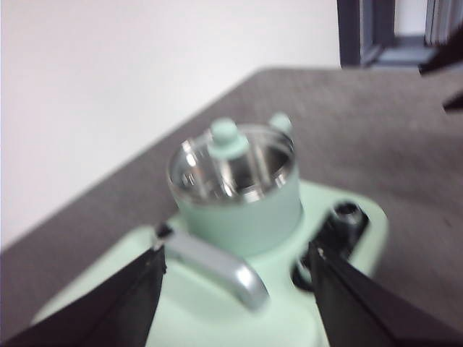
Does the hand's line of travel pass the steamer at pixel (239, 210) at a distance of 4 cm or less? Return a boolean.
False
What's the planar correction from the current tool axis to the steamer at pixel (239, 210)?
Right: 0.1 cm; down: 8.2 cm
